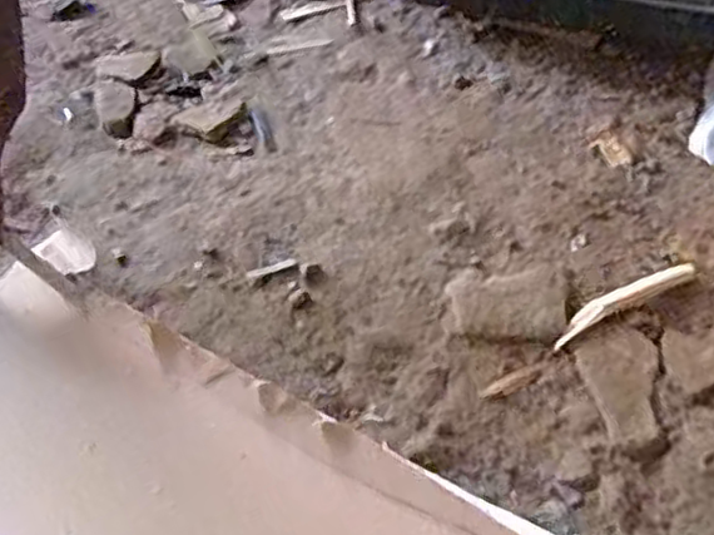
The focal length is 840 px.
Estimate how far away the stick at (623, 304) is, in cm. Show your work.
Edges: (554, 344), (696, 269)
Real span ≈ 8.1 cm
Span in pixels = √((696 - 554)² + (344 - 269)²) = 161 px
Depth = focal length × real span / span in pixels = 840 × 8.1 / 161 = 42.3 cm
